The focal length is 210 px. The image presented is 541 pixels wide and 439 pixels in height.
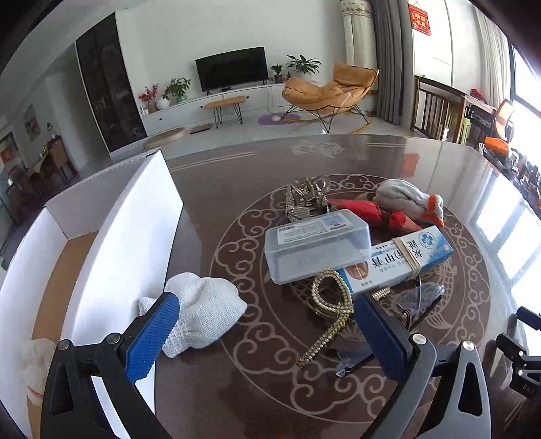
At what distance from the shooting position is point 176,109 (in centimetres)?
229.9

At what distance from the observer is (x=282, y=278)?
0.611 feet

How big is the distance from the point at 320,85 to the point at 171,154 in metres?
2.173

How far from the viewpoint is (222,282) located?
188 mm

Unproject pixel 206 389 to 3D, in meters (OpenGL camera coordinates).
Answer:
(-0.054, -0.140, -0.144)

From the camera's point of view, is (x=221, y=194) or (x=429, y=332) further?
(x=221, y=194)

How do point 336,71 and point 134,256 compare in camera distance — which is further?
point 336,71

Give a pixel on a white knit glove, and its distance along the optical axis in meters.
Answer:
[206, 311], 0.162 meters

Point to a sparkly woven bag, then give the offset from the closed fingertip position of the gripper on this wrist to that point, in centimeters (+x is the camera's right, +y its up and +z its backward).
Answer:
(308, 199), offset (4.9, 7.4, -10.0)

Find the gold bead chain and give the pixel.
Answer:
(330, 304)

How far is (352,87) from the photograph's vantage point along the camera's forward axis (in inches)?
60.63

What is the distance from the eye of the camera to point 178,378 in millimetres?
151

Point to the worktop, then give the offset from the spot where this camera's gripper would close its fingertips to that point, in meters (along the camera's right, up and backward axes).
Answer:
[423, 176], offset (0.321, 0.154, -0.191)

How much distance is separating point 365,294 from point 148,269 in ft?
0.682

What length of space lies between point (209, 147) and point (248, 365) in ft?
6.911

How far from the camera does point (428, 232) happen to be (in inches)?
7.69

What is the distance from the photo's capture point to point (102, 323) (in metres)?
0.112

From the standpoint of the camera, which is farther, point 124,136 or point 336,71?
point 124,136

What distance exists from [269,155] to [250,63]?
272.2 cm

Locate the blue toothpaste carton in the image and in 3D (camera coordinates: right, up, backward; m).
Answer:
(403,263), at (0.142, -0.030, -0.180)

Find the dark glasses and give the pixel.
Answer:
(419,301)

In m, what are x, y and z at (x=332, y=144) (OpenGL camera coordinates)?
(0.155, 0.209, -0.433)

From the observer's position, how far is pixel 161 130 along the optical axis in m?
2.486
